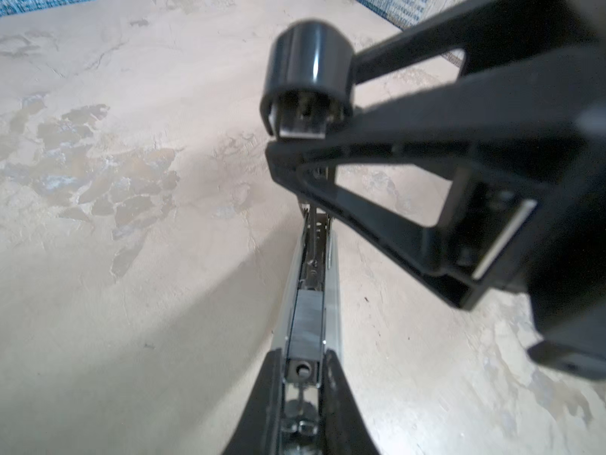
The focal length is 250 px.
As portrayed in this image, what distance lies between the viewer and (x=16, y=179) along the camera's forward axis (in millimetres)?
194

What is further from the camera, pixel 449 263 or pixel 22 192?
pixel 22 192

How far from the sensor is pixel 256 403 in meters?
0.06

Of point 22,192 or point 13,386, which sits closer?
point 13,386

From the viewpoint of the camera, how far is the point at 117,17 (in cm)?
31.2

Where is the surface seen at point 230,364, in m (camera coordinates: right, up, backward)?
(-0.047, -0.083, -0.167)

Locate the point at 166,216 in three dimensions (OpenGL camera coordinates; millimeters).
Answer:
(-110, 8, -204)

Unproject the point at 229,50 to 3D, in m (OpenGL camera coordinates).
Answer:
(-0.095, 0.215, -0.323)

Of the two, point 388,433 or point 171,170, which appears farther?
point 171,170

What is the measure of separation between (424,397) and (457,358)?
0.136ft

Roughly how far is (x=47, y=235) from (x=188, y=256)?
99 millimetres

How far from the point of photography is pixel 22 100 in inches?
8.97

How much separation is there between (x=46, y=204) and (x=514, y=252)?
0.28m

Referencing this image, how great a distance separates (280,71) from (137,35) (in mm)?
359

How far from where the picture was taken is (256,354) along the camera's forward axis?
17.2 cm

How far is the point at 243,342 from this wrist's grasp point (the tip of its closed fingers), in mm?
90

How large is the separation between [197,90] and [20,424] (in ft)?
0.93

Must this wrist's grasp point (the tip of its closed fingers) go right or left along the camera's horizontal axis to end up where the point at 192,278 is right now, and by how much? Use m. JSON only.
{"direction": "left", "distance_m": 0.079}

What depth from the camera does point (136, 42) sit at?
0.971 ft

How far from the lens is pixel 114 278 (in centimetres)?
17.6

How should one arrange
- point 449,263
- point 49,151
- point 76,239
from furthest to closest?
point 49,151
point 76,239
point 449,263

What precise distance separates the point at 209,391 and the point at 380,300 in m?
0.14

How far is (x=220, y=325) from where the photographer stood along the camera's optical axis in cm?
17.6

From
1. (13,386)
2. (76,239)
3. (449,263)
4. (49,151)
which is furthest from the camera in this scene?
(49,151)

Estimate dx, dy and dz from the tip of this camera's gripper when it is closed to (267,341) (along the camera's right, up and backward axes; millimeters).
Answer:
(-22, -25, -82)

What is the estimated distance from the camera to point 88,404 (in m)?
0.14

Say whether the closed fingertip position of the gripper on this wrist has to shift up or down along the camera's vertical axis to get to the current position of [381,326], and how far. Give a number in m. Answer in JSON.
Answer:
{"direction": "down", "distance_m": 0.022}
